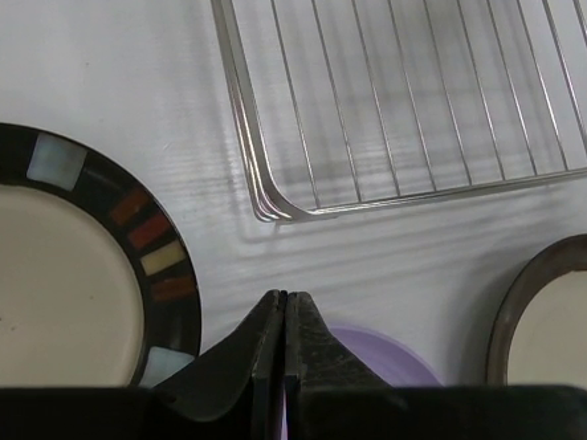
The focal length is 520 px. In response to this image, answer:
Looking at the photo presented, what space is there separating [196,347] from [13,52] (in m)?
0.21

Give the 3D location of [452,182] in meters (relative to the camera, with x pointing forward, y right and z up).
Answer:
(0.392, 0.121, 0.029)

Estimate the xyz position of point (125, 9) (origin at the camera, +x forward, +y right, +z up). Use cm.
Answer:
(34.9, -11.1, 13.8)

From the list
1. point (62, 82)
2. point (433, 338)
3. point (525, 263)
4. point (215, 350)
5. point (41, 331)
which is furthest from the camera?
point (525, 263)

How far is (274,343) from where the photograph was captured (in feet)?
0.33

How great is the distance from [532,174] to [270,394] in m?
0.40

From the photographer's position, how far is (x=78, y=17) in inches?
13.36

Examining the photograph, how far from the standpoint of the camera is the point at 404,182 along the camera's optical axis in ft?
1.25

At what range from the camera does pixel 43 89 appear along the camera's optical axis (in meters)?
0.32

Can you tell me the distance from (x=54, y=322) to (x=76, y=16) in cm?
19.4

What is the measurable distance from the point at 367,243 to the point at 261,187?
96 mm

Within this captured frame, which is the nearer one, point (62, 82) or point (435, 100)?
point (62, 82)

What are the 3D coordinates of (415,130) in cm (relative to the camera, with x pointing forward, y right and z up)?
(39.2, 9.2, 6.7)

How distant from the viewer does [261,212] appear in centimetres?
34.2

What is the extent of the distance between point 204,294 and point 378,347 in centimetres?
11.4

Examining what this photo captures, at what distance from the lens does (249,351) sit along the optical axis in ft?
0.31

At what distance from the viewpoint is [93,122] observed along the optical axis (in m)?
0.33

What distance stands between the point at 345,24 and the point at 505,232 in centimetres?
20.0

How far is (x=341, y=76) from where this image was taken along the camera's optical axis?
38.4 cm

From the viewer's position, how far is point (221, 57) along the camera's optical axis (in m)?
0.36

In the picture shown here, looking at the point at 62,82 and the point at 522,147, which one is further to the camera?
the point at 522,147

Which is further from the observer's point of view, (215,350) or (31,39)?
(31,39)

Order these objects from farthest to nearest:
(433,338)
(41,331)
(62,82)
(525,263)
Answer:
1. (525,263)
2. (433,338)
3. (62,82)
4. (41,331)
